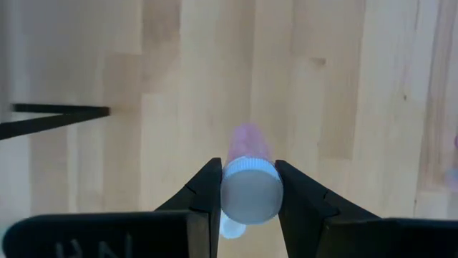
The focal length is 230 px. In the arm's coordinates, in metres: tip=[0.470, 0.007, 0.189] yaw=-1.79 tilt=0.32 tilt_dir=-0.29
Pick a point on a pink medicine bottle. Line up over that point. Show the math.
Pink medicine bottle: pixel (247, 143)
Spot straight below the gripper: (252, 171)
Gap right in the image ≈ -0.002 m
Gap up in the image ≈ 0.013 m
Image right, in the arm's axes = (cos(yaw), sin(yaw)) = (cos(-1.79), sin(-1.79)) = (-0.217, -0.976)
Image up, in the arm's axes = (-sin(yaw), cos(yaw)) = (0.976, -0.217)
Move = gap right × image right + gap up × image up = -0.002 × (-0.217, -0.976) + 0.013 × (0.976, -0.217) = (0.013, -0.001) m
Goal = tip + move = (0.470, 0.007) + (0.013, -0.001) = (0.483, 0.006) m
Distance to move = √(0.013² + (-0.001)²) = 0.013 m
Lined up already (within 0.02 m)? 0.013 < 0.02, so yes
